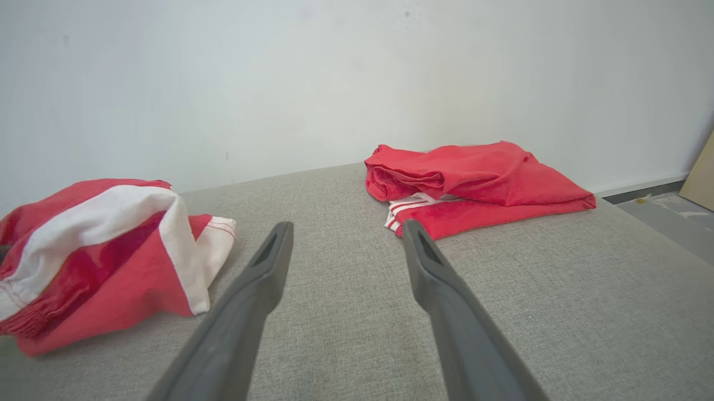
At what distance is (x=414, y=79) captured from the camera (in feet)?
1.696

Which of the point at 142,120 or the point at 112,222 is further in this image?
the point at 142,120

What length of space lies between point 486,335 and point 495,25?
2.029ft

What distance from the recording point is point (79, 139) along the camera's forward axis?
1.572 feet

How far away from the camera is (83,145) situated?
0.486 metres

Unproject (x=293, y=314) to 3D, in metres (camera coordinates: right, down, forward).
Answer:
(-0.046, 0.067, 0.193)

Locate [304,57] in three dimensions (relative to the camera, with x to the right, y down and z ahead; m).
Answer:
(-0.095, -0.288, 0.474)

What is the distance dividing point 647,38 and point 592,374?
2.575ft

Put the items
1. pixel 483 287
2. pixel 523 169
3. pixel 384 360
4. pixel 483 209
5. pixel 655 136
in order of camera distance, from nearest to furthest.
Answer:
1. pixel 384 360
2. pixel 483 287
3. pixel 483 209
4. pixel 523 169
5. pixel 655 136

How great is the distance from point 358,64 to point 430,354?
49.3 centimetres

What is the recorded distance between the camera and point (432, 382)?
15.1cm

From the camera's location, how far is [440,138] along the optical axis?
583 mm

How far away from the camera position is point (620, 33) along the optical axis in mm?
523

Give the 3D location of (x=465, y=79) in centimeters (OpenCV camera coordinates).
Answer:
(21.1, -28.0, 53.0)

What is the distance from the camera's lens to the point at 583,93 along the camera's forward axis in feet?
1.890

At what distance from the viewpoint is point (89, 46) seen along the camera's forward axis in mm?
416

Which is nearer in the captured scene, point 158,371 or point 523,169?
point 158,371

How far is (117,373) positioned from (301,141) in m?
0.459

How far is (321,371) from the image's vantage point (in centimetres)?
16.1

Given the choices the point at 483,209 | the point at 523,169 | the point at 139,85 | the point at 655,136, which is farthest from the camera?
the point at 655,136

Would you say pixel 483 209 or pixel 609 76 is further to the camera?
pixel 609 76

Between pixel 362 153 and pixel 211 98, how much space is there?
0.298m

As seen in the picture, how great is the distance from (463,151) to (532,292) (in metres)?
0.202
